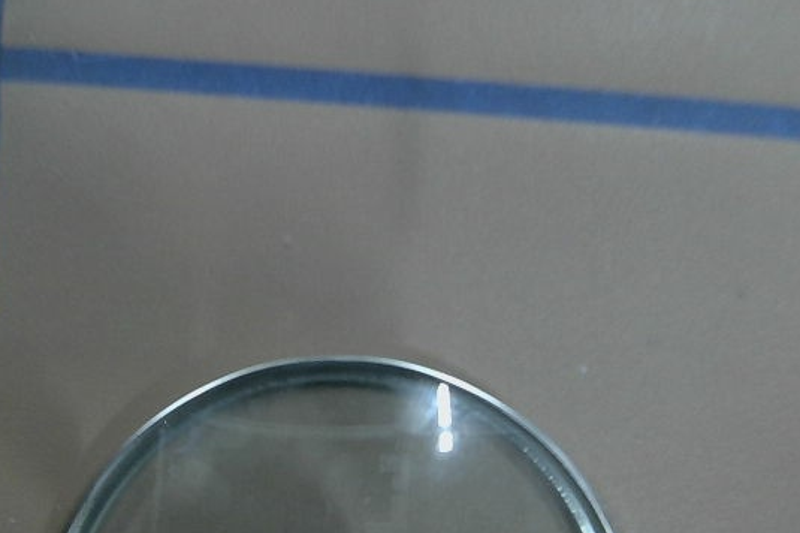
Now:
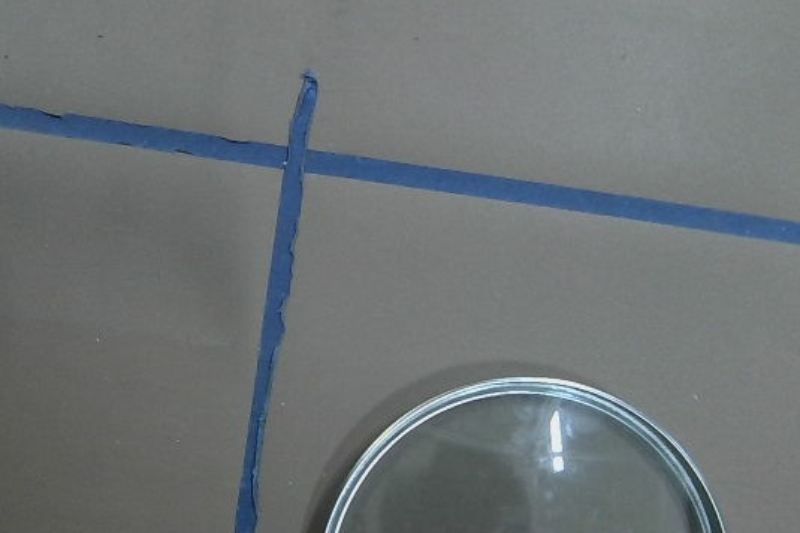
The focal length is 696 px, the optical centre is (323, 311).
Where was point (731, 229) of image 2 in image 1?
[634, 125]
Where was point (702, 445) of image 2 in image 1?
[596, 438]
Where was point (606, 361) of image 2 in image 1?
[452, 327]
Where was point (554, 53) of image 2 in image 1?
out of view
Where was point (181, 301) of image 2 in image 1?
out of view
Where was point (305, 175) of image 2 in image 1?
[1, 86]
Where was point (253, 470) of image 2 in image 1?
out of view
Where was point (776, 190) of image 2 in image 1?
[702, 63]
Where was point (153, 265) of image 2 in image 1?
out of view
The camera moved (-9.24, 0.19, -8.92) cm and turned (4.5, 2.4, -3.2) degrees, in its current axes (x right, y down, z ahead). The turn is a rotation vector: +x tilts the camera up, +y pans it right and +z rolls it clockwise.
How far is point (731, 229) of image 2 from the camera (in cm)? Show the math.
In image 1: (634, 125)
Lens distortion: small
Corrected for the turn = (634, 125) rotated by (-4.5, -2.4, 3.2) degrees = (603, 201)
Parallax in x = 603 - 731 = -128 px
Pixels from centre = 603 - 323 = 280 px
Depth = (focal length * move right - pixels from centre * move ahead) / parallax = (696 * (-9.24) - 280 * (-8.92)) / (-128) = (-6431.04 - (-2497.6)) / (-128) = -3933.44 / (-128) = 30.7 cm
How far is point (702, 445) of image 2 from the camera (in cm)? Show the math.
In image 1: (596, 438)
Lens distortion: small
Corrected for the turn = (596, 438) rotated by (-4.5, -2.4, 3.2) degrees = (559, 507)
Parallax in x = 559 - 702 = -143 px
Pixels from centre = 559 - 323 = 236 px
Depth = (focal length * move right - pixels from centre * move ahead) / parallax = (696 * (-9.24) - 236 * (-8.92)) / (-143) = (-6431.04 - (-2105.12)) / (-143) = -4325.92 / (-143) = 30.3 cm
